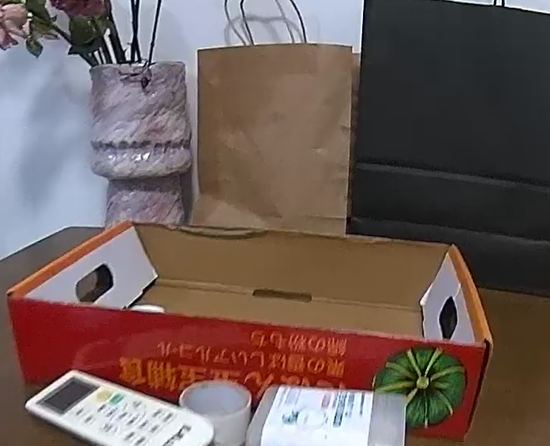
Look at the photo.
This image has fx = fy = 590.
Next: point <387, 221> or point <469, 329>, which is closer to the camera?
A: point <387, 221>
B: point <469, 329>
B
Compare the depth of point <277, 120> and point <121, 288>; which is closer to the camera?
A: point <277, 120>
B: point <121, 288>
B
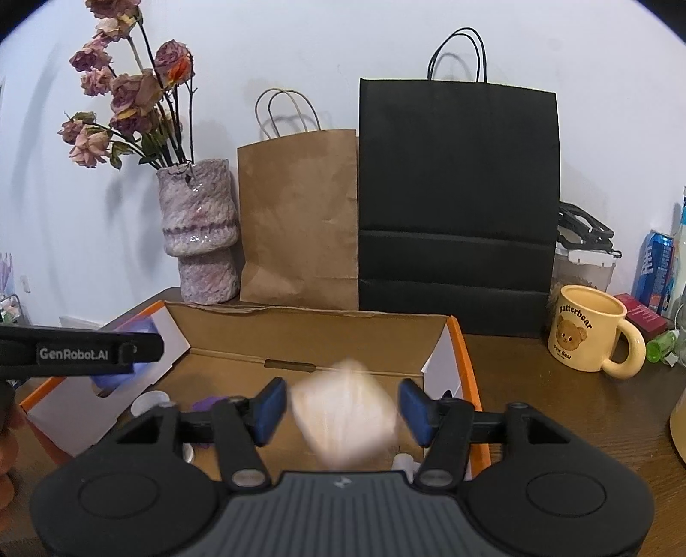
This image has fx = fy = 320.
Compare the depth of point <505, 207> and point <444, 390>; which is closer to the camera?
A: point <505, 207>
B: point <444, 390>
B
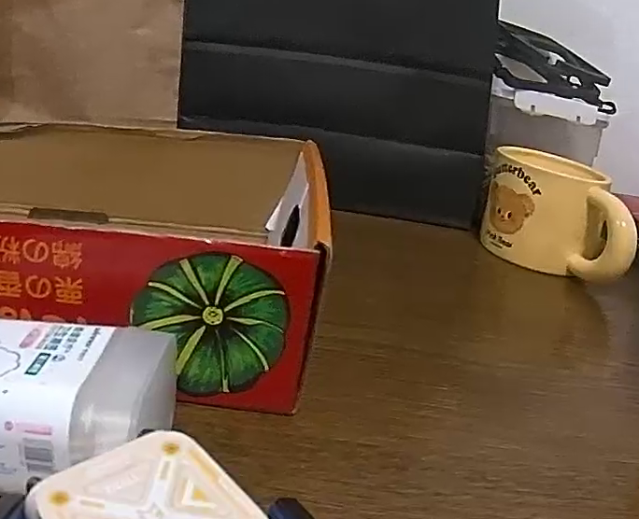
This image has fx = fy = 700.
Compare the depth of point <192, 116> and point <77, 175>; which is closer to the camera?
A: point <192, 116>
B: point <77, 175>
B
